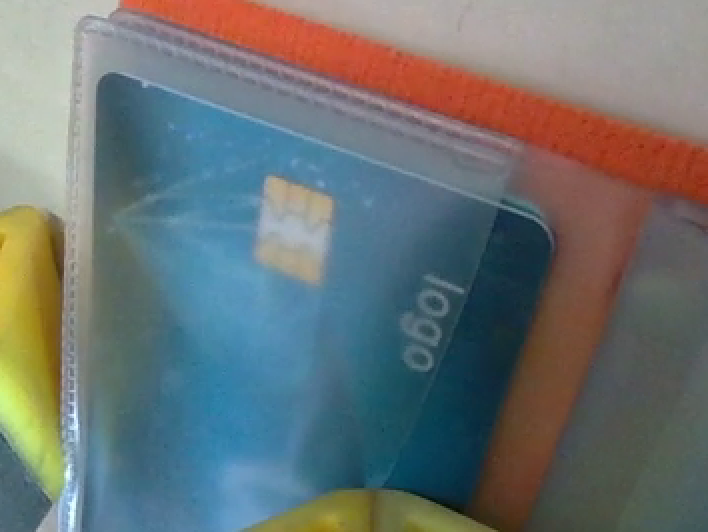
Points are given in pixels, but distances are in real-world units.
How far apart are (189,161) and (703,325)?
5.8cm

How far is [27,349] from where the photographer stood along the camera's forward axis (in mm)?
101

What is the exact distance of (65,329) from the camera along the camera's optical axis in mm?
110

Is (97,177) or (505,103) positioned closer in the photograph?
(505,103)

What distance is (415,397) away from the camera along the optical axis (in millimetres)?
87

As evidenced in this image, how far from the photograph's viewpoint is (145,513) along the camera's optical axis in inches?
4.48

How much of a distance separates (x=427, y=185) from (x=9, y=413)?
60mm

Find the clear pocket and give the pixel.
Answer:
(105,89)

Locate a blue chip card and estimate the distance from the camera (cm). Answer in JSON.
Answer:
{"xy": [265, 349], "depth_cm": 9.5}

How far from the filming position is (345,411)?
0.09 m

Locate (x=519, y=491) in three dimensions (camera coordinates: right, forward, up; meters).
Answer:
(0.018, 0.085, -0.024)

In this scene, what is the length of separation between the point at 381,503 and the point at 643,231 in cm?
4.0

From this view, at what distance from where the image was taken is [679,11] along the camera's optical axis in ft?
0.22

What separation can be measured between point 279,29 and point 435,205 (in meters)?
0.03

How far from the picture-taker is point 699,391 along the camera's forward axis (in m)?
0.07

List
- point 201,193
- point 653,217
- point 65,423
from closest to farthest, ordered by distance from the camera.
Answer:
point 653,217, point 201,193, point 65,423

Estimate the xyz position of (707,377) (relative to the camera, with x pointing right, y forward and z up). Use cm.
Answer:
(3.2, 7.1, -1.0)

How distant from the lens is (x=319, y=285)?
0.09 meters
